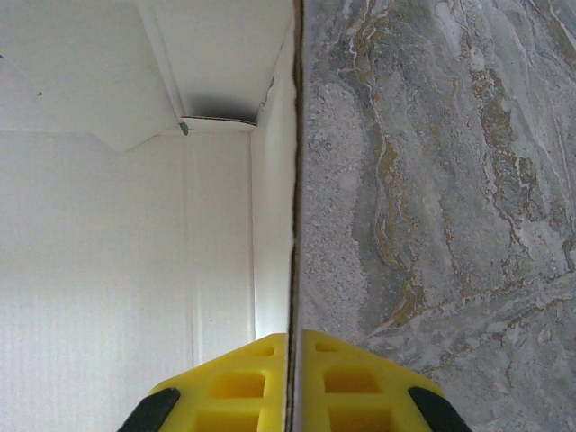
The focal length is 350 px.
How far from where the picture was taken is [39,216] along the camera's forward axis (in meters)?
0.185

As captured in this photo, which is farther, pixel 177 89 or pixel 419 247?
pixel 419 247

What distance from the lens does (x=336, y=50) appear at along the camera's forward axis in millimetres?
228

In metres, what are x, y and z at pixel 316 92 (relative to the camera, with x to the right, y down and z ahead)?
(0.017, -0.079, 0.224)

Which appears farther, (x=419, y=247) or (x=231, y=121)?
(x=419, y=247)

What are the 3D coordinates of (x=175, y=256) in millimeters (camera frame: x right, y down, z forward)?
(-64, 23, 199)

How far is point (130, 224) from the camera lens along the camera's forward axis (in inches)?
7.63

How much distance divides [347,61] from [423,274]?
0.151 metres

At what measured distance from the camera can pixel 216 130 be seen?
0.202 metres

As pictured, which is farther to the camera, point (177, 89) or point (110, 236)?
point (110, 236)

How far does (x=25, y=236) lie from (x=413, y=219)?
0.757 ft

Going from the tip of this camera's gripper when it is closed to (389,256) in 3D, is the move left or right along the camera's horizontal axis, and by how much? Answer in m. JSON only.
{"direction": "right", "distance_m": 0.066}

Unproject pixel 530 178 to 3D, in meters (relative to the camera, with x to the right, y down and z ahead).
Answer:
(0.182, -0.028, 0.262)

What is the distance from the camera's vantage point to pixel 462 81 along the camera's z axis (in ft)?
0.819

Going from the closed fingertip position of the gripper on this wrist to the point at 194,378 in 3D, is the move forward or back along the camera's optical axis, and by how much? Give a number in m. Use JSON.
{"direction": "back", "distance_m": 0.026}

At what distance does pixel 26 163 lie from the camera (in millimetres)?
184

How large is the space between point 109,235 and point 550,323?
12.41 inches

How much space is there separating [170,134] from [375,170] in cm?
13.0

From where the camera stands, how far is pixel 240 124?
0.625ft

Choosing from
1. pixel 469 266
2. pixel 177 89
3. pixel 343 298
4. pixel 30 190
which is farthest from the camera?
pixel 469 266

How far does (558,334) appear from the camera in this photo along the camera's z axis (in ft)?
0.876

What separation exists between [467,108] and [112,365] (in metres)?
0.283

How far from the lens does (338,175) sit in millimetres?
227

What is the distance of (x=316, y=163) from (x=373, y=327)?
114 millimetres

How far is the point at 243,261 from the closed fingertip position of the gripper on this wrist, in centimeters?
11.7

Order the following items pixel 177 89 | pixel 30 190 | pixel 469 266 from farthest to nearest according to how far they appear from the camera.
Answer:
pixel 469 266
pixel 30 190
pixel 177 89

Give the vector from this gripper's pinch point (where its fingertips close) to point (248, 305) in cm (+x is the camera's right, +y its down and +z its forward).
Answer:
(-2.5, 1.7, 11.3)
